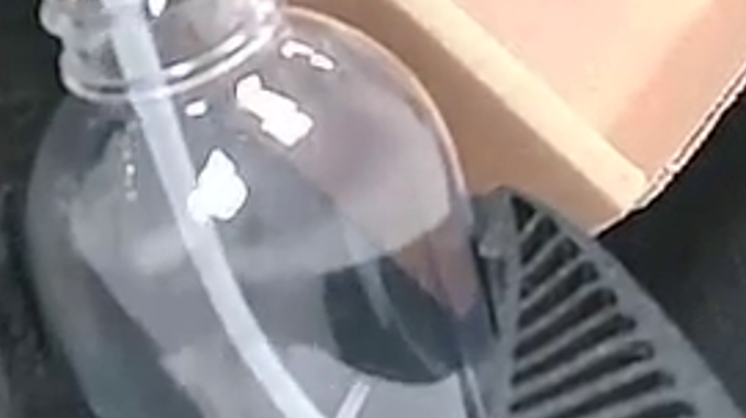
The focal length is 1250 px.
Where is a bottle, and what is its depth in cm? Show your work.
Pixel: (328, 199)
Edges: (74, 364), (476, 271)
Span in the image = sqrt((476 - 74)^2 + (364 - 271)^2) = 413 px
Actual span ≈ 3.9 cm
Distance from the camera = focal length * actual span / span in the image = 1250 * 3.9 / 413 = 11.8 cm
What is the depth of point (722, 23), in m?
0.245
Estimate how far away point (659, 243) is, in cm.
23.4
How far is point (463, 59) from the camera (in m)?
0.181
